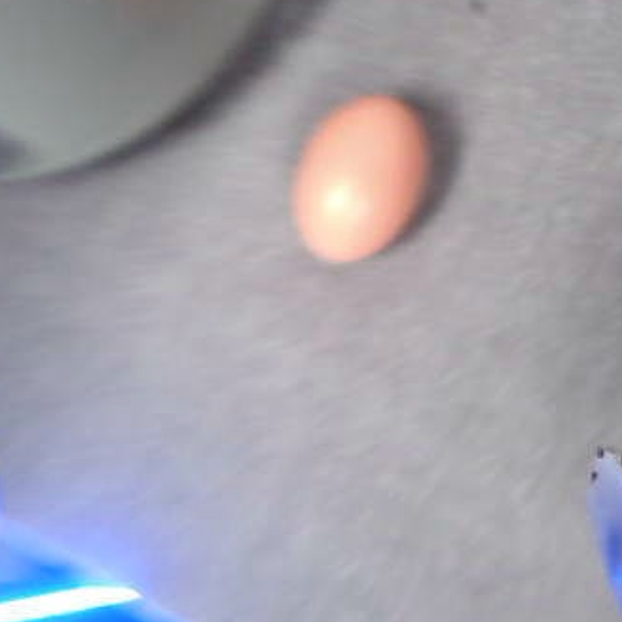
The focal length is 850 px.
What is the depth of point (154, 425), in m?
0.334
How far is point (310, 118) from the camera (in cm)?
33.4
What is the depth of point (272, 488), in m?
0.317
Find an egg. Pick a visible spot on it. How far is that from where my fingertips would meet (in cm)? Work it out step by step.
Where the fingertips would meet: pixel (296, 469), depth ~ 13.4 cm
Egg: pixel (361, 175), depth ~ 28.9 cm
Ahead = object depth - fingertip depth = 28.9 - 13.4 = 15.5 cm
Right of the fingertips ~ 2.2 cm
Down from the fingertips ~ -7.0 cm
Straight-line distance = sqrt(ahead**2 + right**2 + down**2) = sqrt(15.5**2 + 2.2**2 + (-7.0)**2) = 17.1 cm
